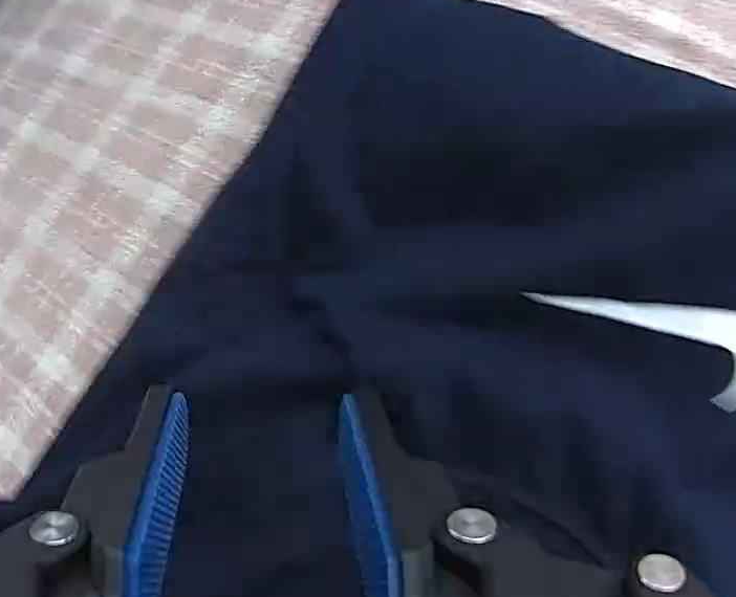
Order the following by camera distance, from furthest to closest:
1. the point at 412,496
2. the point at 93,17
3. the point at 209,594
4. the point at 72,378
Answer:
the point at 93,17
the point at 72,378
the point at 209,594
the point at 412,496

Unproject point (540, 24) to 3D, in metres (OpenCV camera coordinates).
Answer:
(0.057, -0.084, 0.186)

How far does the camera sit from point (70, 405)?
0.186 meters

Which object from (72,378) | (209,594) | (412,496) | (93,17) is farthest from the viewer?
(93,17)

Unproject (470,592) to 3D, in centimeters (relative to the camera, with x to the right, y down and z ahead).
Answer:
(1.3, 3.5, 7.1)

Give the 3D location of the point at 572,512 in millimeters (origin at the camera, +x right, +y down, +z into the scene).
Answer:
(51, 52, 145)

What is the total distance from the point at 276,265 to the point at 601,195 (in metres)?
0.094

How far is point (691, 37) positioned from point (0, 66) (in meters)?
0.290

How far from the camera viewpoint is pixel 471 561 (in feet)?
0.235

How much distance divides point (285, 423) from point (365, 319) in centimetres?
3.5

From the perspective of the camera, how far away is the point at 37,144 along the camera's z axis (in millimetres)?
227

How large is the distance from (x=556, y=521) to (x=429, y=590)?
8.6cm

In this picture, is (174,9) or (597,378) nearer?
(597,378)

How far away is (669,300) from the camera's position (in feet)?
0.510

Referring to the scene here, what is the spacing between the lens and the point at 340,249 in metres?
0.180

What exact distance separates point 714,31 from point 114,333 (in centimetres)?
22.0

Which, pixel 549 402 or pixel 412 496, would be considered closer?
pixel 412 496

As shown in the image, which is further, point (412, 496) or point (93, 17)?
point (93, 17)

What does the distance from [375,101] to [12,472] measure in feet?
0.546

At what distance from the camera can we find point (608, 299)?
160mm

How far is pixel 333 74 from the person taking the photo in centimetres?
19.6

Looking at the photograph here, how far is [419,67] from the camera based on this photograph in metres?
0.186

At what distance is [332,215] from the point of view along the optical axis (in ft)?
0.598
